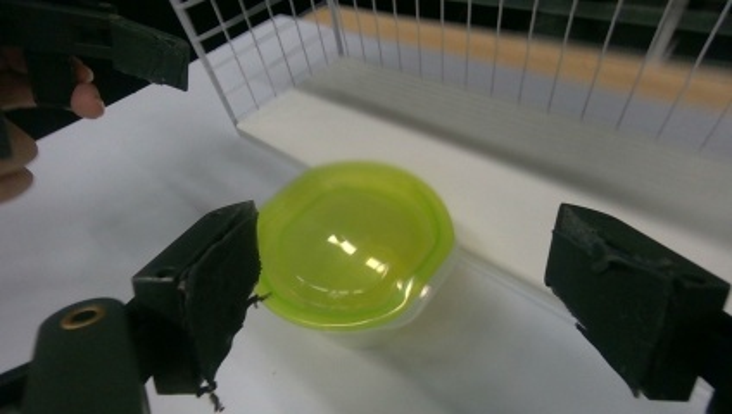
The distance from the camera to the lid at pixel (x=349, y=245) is 0.198 metres.
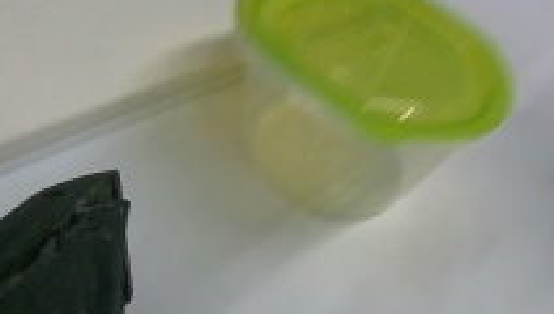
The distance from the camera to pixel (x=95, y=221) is 0.081 metres.
